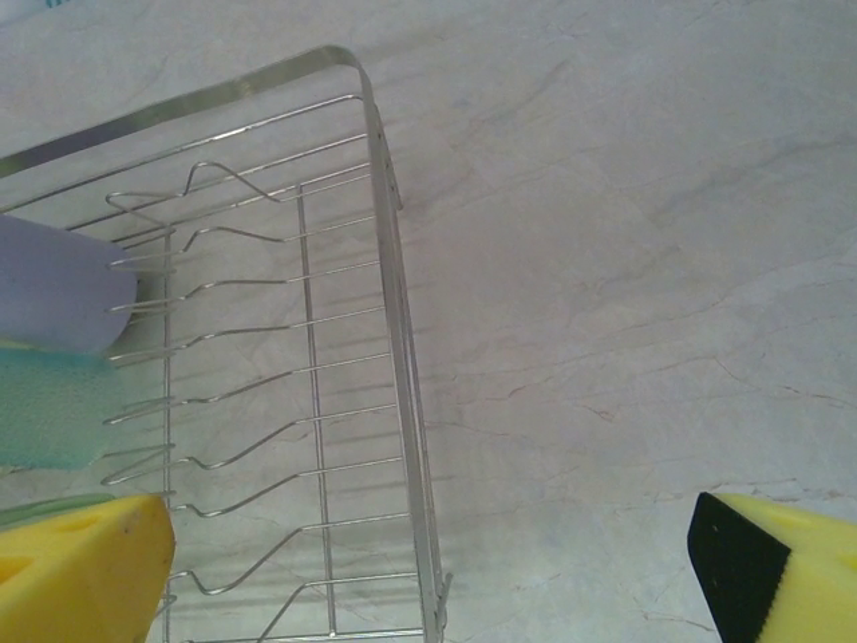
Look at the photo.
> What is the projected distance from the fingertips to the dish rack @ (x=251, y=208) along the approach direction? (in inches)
12.9 inches
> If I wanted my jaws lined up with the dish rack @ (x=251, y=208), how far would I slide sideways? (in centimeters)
13.3 centimeters left
